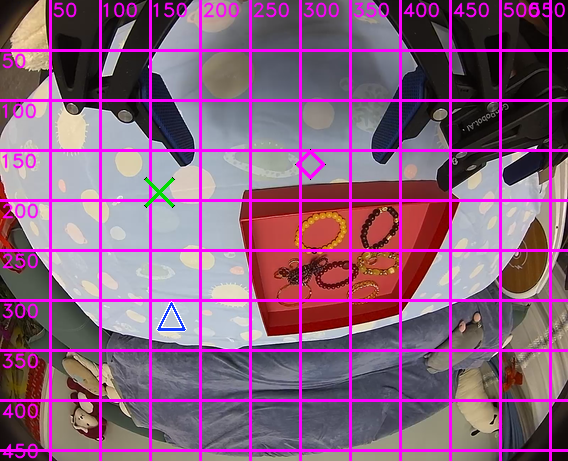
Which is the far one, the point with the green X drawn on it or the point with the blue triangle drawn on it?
The point with the blue triangle drawn on it
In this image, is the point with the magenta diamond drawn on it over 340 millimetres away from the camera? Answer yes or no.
No
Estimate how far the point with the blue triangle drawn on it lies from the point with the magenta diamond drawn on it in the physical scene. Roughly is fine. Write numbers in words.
Three hundred seventy-one millimetres
